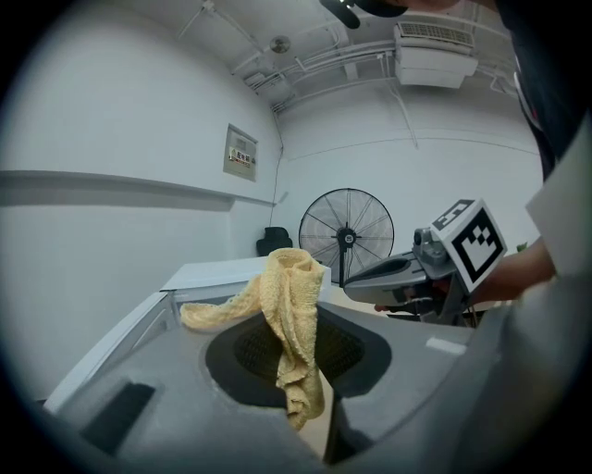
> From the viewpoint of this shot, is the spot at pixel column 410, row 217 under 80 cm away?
No.
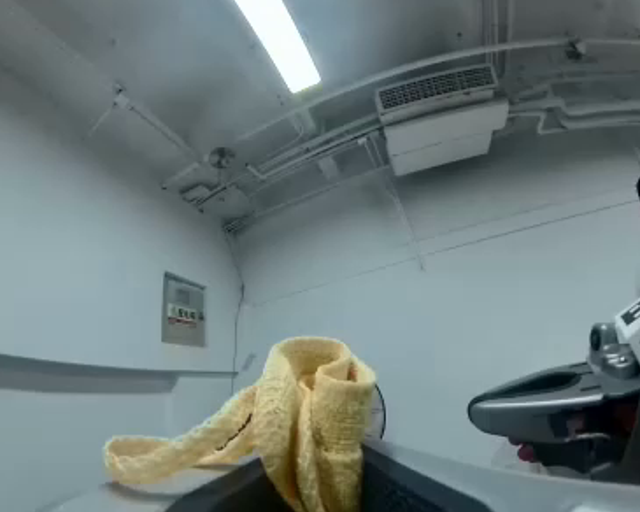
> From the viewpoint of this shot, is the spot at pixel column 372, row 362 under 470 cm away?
Yes.
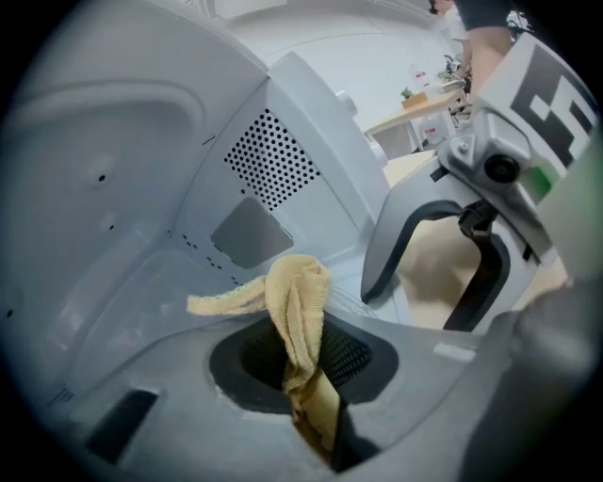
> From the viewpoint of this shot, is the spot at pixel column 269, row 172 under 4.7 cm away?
No.
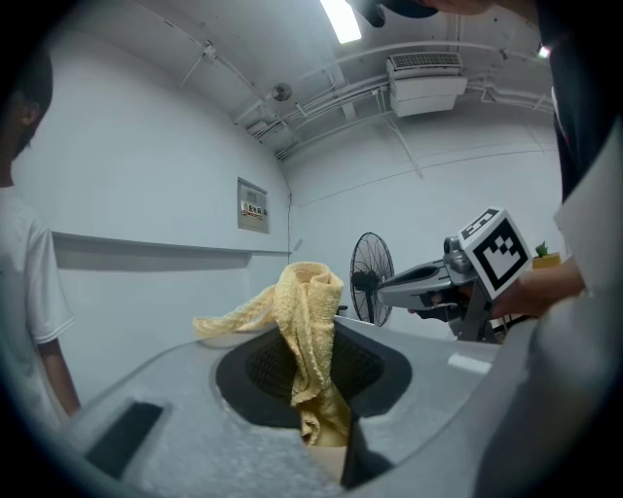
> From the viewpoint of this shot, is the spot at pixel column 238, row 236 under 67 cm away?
No.
